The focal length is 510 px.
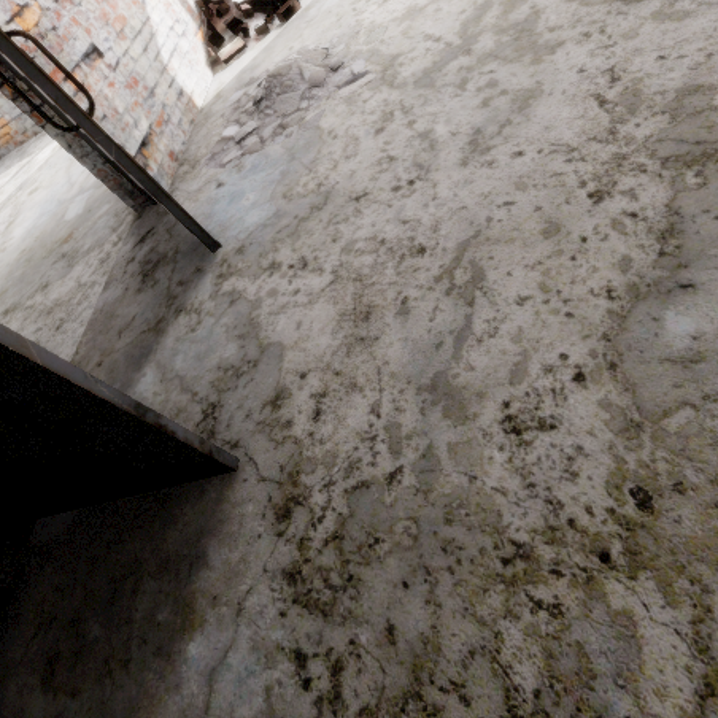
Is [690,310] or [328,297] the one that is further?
[328,297]

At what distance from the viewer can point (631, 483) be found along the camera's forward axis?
127 centimetres

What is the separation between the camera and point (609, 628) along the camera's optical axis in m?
1.15

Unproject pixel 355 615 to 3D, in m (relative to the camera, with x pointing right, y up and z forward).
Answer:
(-0.01, -0.72, 1.46)

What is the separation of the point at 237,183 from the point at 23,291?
219cm

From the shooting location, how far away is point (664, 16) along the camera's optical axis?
6.96 feet

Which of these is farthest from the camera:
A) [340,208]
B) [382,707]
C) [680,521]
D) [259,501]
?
[340,208]

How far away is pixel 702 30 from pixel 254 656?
9.28 ft

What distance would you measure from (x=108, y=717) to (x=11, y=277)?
13.4ft

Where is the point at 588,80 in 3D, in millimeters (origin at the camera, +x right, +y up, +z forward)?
(1017, 1234, 2152)

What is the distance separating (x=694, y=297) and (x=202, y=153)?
3629 mm

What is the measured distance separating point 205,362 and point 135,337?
0.71 meters

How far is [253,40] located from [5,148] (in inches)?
205

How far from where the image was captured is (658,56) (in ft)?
6.60

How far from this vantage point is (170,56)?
4.38 metres

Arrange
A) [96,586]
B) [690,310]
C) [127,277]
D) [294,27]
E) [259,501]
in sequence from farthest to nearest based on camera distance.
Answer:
[294,27], [127,277], [96,586], [259,501], [690,310]

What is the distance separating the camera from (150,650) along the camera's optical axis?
176cm

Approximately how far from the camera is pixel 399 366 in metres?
1.85

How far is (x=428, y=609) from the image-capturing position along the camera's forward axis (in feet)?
4.49

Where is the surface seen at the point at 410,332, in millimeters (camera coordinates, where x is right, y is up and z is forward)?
(199, 102, 1906)

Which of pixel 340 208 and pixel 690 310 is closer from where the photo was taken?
pixel 690 310

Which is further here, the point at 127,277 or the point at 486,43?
the point at 127,277

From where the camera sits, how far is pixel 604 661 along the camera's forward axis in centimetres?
112
